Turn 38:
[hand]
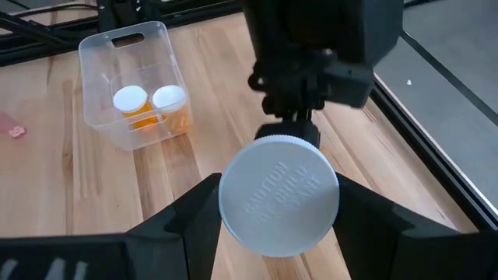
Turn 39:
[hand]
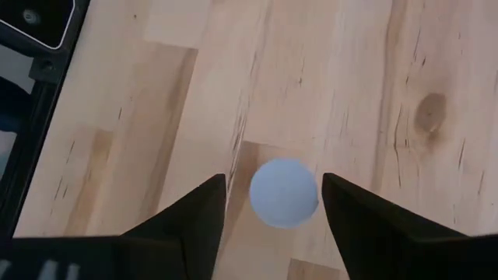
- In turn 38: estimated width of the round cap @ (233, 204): 0.044 meters
